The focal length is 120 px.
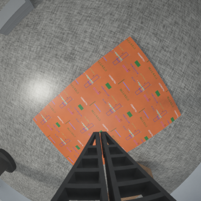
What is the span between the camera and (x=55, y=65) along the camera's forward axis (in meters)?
0.210

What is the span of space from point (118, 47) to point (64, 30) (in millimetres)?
104

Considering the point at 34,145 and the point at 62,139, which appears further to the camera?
the point at 34,145

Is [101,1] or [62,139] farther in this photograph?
[62,139]

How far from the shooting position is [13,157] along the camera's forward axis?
0.922 ft

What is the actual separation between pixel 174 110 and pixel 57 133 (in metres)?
0.230

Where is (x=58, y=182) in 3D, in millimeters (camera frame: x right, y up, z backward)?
(-117, -235, -279)

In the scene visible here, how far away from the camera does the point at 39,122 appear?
229mm

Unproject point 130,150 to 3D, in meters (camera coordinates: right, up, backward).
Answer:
(0.063, -0.103, -0.232)

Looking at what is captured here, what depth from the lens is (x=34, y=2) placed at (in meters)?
0.182

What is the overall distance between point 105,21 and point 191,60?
6.93 inches

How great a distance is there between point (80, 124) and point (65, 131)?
0.035 metres

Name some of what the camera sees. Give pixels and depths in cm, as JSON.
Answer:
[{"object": "block", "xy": [12, 15], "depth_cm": 16.1}, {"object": "book", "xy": [110, 103], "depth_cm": 20.6}]

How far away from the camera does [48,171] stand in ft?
0.894

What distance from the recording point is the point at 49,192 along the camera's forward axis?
29.9 centimetres

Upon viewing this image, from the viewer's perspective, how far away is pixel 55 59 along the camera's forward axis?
0.207m

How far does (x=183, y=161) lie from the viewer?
0.743 ft
